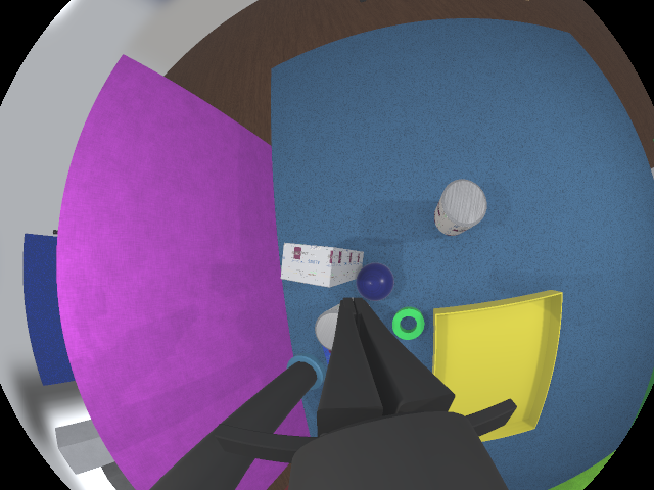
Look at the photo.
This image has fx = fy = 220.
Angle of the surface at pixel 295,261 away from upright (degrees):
90°
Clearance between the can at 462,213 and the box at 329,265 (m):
0.15 meters
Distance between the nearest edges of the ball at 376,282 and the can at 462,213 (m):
0.11 meters
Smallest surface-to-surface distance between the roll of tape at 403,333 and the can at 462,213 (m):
0.14 meters
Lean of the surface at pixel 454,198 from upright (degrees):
90°
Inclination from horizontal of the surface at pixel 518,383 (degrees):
0°
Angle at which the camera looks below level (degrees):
68°
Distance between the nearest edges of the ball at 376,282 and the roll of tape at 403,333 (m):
0.04 meters
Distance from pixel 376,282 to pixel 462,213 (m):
0.17 meters
